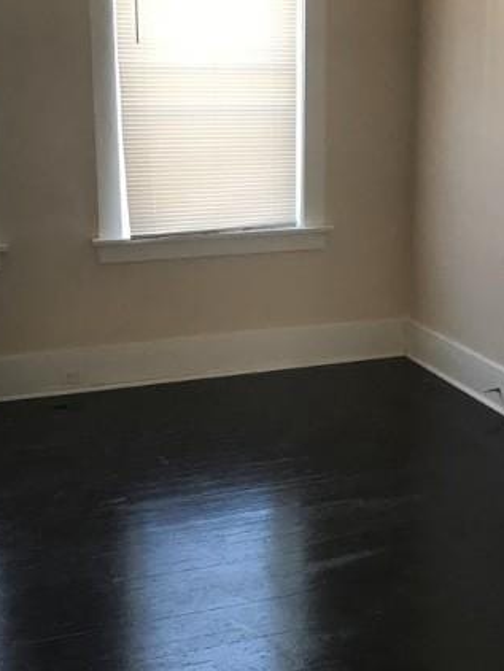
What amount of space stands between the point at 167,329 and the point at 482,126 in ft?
5.82

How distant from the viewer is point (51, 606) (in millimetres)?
2711

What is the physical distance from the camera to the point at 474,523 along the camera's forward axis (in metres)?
3.16

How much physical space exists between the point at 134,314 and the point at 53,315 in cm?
39

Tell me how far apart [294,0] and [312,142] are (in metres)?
0.68

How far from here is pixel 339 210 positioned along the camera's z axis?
4669 millimetres

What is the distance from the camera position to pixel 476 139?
13.6 ft

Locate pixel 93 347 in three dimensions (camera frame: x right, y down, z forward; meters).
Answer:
(-0.76, 0.05, 4.45)

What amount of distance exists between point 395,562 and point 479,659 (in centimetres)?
50

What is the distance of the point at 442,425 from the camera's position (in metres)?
4.01

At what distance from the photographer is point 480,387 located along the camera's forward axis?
14.1 ft

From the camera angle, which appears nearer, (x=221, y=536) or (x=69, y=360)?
(x=221, y=536)

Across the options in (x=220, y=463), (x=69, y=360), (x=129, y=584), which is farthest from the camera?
(x=69, y=360)

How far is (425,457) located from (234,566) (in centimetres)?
109

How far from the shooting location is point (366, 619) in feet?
8.65

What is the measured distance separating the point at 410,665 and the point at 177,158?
2.63m

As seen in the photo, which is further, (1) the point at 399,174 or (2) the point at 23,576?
(1) the point at 399,174

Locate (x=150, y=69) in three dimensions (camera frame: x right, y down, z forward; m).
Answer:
(-0.47, -1.23, 4.19)

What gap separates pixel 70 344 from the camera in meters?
4.42

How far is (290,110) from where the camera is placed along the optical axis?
4.46 meters

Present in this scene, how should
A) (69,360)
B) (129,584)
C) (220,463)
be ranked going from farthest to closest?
(69,360) > (220,463) > (129,584)

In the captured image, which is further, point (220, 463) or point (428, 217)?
point (428, 217)

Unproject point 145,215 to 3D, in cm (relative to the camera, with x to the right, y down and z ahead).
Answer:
(-50, -57, 434)
